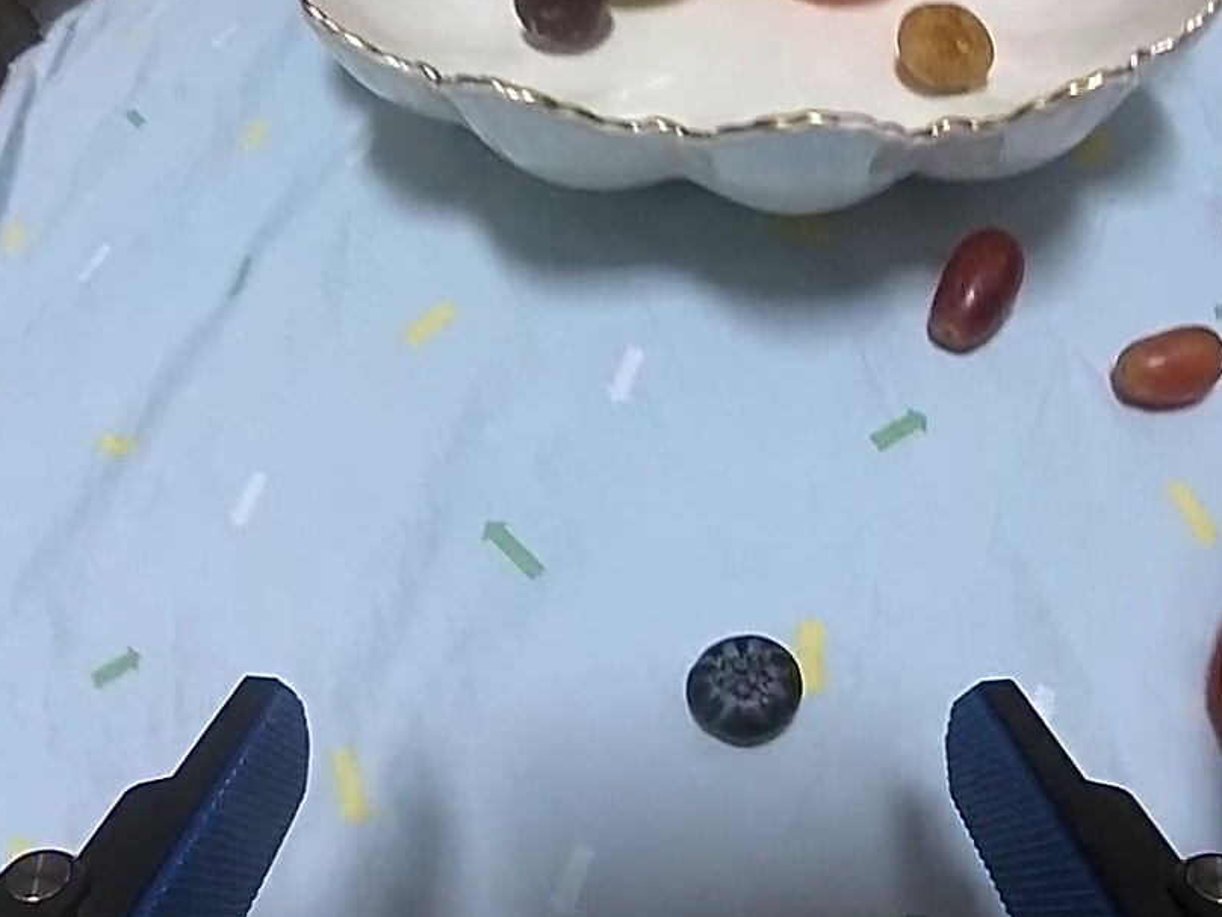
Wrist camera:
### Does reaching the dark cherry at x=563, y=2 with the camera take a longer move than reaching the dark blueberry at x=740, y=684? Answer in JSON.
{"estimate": "yes"}

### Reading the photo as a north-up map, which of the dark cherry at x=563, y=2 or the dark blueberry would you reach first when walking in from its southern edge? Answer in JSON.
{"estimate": "the dark blueberry"}

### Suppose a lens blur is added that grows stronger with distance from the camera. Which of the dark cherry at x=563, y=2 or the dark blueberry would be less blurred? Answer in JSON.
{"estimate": "the dark blueberry"}

